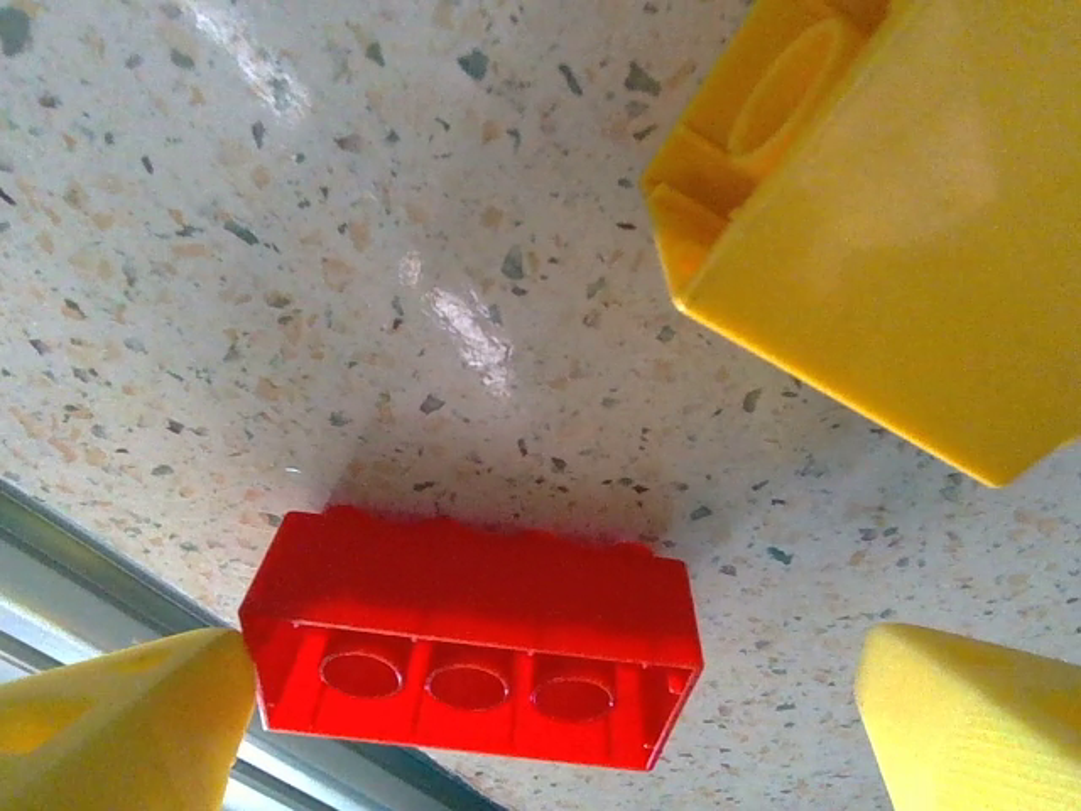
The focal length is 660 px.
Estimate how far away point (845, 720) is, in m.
0.14
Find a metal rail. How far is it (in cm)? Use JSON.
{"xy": [68, 583], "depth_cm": 12.4}
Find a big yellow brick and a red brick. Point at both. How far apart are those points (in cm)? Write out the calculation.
Big yellow brick: pixel (879, 222), depth ≈ 4.7 cm
Red brick: pixel (475, 642), depth ≈ 8.8 cm
Gap across the image ≈ 5.5 cm
Depth gap = 8.8 − 4.7 = 4.1 cm
Straight-line distance = √(gap across the image² + depth gap²) = √(5.5² + 4.1²) = 6.9 cm
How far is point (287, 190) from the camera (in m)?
0.08
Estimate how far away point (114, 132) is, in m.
0.07
